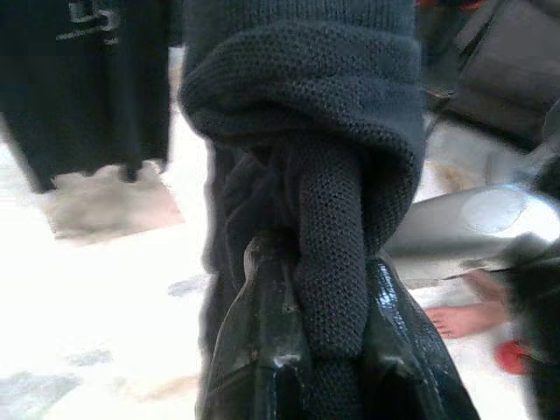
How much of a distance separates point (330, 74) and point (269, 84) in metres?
0.010

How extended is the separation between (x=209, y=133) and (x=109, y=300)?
36.47 inches

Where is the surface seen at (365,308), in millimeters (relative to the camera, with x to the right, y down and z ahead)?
(14, 17, 62)

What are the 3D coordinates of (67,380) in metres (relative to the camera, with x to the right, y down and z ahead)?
(-0.472, 0.363, 0.764)

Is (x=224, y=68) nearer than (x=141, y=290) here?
Yes

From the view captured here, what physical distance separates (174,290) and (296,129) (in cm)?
92.5

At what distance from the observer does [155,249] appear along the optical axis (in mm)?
960

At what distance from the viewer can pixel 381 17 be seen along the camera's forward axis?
0.064 m

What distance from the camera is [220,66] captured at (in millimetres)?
66

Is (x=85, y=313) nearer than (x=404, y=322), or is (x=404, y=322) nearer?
(x=404, y=322)

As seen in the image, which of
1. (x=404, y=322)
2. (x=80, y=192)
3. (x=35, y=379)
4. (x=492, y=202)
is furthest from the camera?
(x=80, y=192)

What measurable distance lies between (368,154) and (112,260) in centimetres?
98.0

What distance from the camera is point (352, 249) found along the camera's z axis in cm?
6.2

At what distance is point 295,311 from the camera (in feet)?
0.202

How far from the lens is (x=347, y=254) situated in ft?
0.202

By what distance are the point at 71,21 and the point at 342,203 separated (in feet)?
2.328

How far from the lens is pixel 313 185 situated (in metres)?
0.064

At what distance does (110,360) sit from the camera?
2.631 feet

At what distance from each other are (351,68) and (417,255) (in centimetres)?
34.4

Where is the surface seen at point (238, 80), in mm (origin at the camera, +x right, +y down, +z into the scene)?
(-9, -24, 64)

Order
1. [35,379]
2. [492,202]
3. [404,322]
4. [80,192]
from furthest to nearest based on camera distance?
[80,192], [35,379], [492,202], [404,322]

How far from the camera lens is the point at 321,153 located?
64 millimetres

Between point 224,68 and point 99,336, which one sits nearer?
point 224,68
